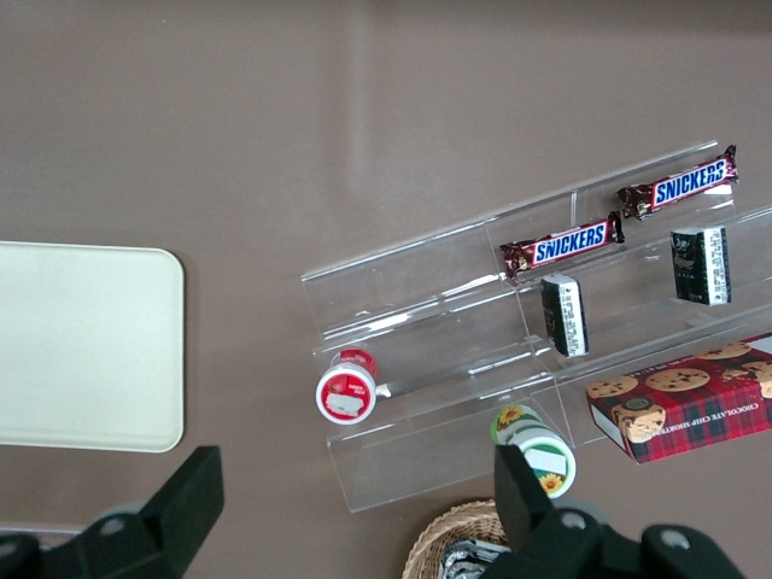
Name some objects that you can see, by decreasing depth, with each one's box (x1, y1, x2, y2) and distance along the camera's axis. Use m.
- wicker basket: [402, 499, 507, 579]; 0.605 m
- clear acrylic display rack: [302, 141, 772, 511]; 0.589 m
- candy bar: [499, 211, 625, 277]; 0.506 m
- small black box: [542, 274, 589, 357]; 0.440 m
- red white round container: [316, 349, 376, 425]; 0.436 m
- small black box: [671, 226, 731, 305]; 0.429 m
- green white round container: [491, 404, 577, 498]; 0.345 m

